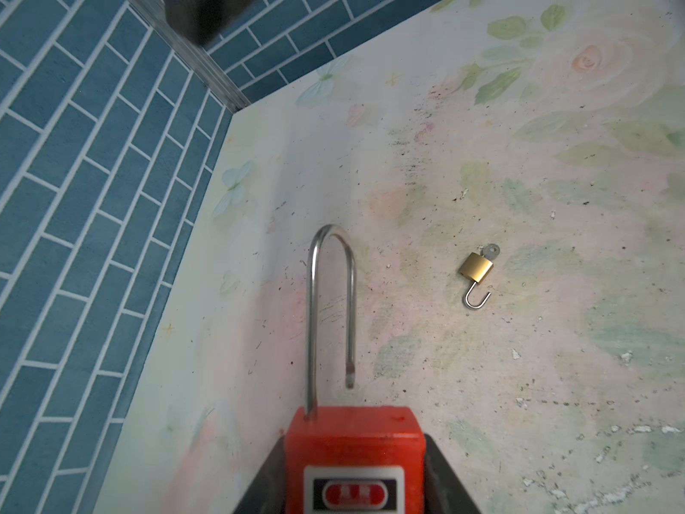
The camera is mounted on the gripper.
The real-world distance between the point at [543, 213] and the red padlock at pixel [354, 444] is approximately 25 centimetres.
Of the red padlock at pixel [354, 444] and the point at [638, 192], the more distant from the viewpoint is the point at [638, 192].
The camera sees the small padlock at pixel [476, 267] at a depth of 24 centimetres.
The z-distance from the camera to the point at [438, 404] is 22 centimetres.
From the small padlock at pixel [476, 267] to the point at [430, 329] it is 6 centimetres.
